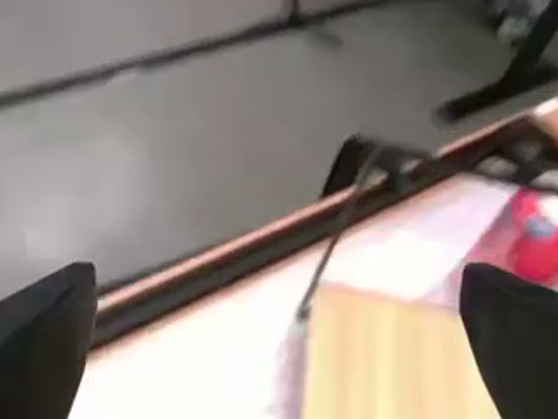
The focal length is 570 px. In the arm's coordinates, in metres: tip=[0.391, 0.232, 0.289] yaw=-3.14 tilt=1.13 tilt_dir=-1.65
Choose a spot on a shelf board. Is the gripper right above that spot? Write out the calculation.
Shelf board: at (410, 390)
Going straight down, the gripper lands: below the picture
Offset right in the picture ≈ 0.156 m
Offset up in the picture ≈ 0.101 m
Picture right, in the arm's axes = (cos(yaw), sin(yaw)) = (cos(-3.14), sin(-3.14)) = (-1.000, -0.002)
Picture up, in the arm's axes = (-sin(yaw), cos(yaw)) = (0.002, -1.000)
Move = offset right · picture right + offset up · picture up = 0.156 · (-1.000, -0.002) + 0.101 · (0.002, -1.000) = (-0.156, -0.101) m
New position = tip + move = (0.391, 0.232) + (-0.156, -0.101) = (0.235, 0.131) m
Length of the move = √((-0.156)² + (-0.101)²) = 0.186 m
Lined up (within 0.02 m)? 0.186 ≥ 0.02, so no
